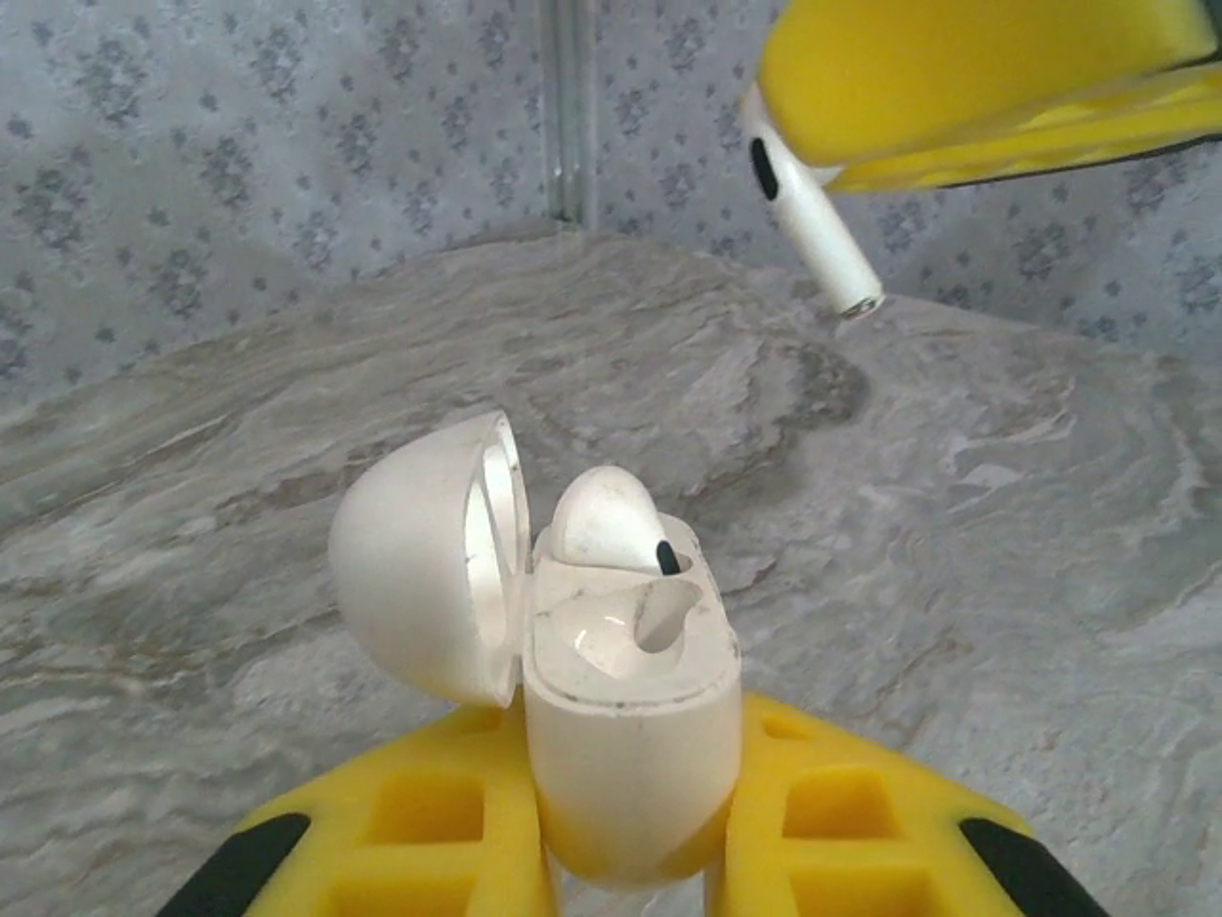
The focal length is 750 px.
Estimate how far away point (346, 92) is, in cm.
59.1
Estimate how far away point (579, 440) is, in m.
0.42
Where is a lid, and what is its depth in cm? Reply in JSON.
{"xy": [430, 533], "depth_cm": 6.4}
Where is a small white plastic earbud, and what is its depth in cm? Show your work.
Location: (604, 526)
Endpoints: (556, 511), (662, 523)
Apparent size = √((662 − 556)² + (523 − 511)²) = 107 px
Physical size ≈ 1.3 cm
Depth = focal length × physical size / apparent size = 750 × 1.3 / 107 = 9.1 cm
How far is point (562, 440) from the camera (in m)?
0.42
